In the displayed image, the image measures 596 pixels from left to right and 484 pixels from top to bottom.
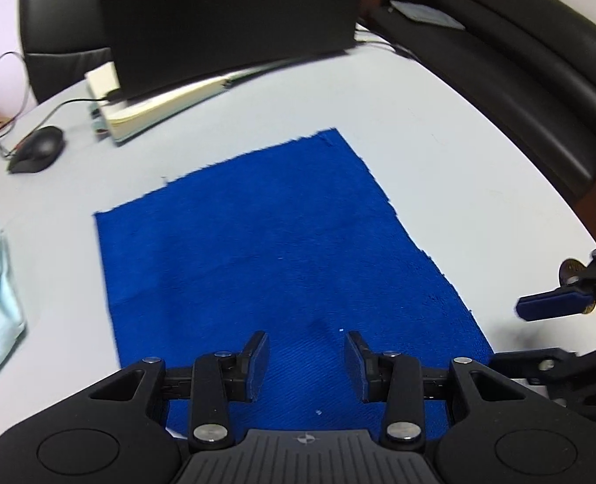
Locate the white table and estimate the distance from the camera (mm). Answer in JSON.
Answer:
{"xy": [452, 156], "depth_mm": 310}

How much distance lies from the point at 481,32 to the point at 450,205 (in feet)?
5.971

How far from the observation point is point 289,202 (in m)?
0.272

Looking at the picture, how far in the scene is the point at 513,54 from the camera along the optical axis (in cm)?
126.1

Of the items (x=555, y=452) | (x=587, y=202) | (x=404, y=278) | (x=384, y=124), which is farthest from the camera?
(x=587, y=202)

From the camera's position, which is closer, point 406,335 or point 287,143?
point 406,335

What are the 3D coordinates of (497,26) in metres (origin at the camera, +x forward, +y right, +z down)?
(1.266, 1.076, -1.212)

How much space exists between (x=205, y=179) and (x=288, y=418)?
21.0cm

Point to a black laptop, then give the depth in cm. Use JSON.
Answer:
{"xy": [229, 29], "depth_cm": 30.7}

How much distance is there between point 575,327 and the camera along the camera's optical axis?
0.213 m

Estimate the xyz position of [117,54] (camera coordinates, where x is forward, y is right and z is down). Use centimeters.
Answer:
(26.0, -18.6, -19.5)

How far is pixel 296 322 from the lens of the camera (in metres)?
0.219

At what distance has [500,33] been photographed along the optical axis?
126.7 centimetres

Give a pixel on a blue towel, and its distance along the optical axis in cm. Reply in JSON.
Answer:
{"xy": [273, 273], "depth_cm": 23.8}

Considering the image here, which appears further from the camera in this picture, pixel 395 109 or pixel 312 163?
pixel 395 109

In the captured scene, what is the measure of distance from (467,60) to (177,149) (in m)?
1.487

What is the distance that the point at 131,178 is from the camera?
0.291m

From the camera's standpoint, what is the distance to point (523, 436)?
4.8 cm

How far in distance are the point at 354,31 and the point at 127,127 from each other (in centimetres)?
31.6

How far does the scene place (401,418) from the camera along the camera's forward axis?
2.49 inches
